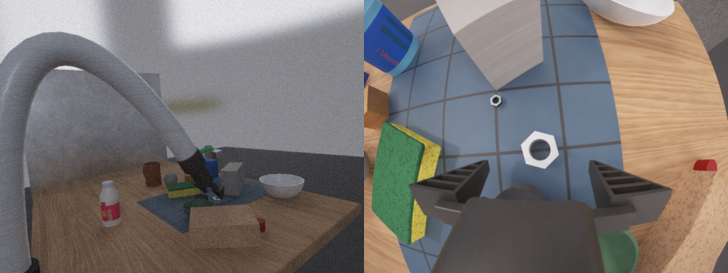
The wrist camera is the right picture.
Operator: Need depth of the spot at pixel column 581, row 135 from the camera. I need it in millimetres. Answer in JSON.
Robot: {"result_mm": 139}
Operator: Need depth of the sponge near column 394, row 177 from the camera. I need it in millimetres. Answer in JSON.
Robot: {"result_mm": 106}
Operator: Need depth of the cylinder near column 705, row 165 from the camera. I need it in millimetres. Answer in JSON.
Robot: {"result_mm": 116}
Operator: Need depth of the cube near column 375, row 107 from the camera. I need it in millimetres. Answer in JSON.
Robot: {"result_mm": 122}
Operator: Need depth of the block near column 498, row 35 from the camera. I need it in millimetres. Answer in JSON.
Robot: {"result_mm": 85}
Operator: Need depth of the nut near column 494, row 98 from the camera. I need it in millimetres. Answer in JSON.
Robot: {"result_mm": 141}
